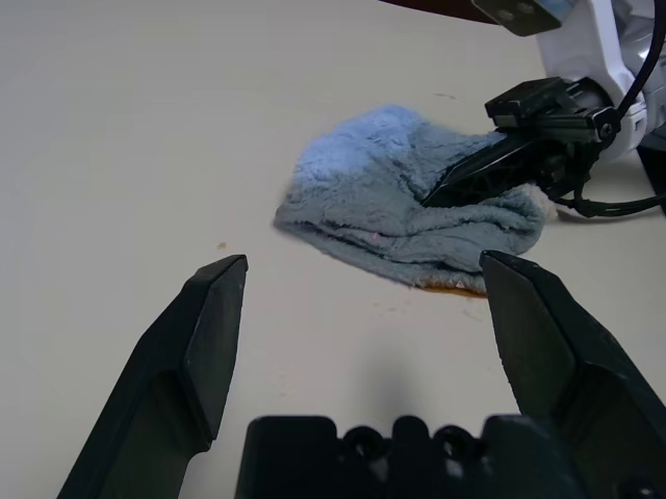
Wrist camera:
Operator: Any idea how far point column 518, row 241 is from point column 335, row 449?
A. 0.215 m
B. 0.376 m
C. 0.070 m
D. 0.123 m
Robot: A
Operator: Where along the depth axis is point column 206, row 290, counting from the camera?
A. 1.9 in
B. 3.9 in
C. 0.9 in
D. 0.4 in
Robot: B
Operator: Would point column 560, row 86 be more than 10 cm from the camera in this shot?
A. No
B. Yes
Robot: B
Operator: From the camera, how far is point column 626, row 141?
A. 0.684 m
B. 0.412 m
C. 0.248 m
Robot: C
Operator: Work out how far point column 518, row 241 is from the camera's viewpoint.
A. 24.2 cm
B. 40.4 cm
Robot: A
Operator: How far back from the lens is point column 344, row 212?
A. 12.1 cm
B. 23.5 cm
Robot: B
